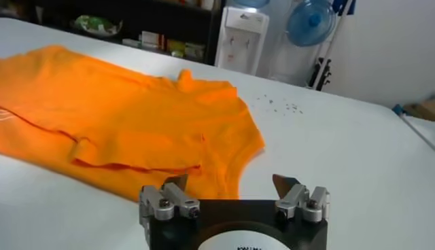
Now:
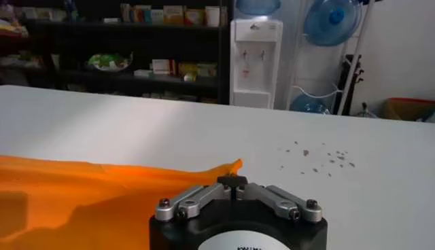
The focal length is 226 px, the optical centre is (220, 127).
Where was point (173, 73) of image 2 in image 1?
[161, 47]
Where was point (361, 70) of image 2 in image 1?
[329, 73]
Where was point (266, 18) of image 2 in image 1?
[255, 11]
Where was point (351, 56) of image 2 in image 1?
[322, 59]
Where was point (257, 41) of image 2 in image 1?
[245, 30]
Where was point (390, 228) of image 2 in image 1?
[314, 142]
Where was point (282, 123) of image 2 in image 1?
[256, 84]
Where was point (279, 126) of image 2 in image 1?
[254, 85]
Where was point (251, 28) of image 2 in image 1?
[241, 16]
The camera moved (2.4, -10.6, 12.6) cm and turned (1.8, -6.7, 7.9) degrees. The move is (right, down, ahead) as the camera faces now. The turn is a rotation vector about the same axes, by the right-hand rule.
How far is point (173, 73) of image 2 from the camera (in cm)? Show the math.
Same point in image 1: (161, 47)
Lens distortion: small
Corrected for the turn = (161, 47) rotated by (-1.8, 6.7, -7.9) degrees = (179, 64)
Parallax in y = 64 − 73 = -9 px, too small to triangulate
Estimated depth ≈ 178.8 cm
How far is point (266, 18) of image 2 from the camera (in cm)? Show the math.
Same point in image 1: (255, 11)
Lens distortion: small
Corrected for the turn = (255, 11) rotated by (-1.8, 6.7, -7.9) degrees = (266, 12)
Parallax in y = 12 − 18 = -6 px, too small to triangulate
Estimated depth ≈ 128.3 cm
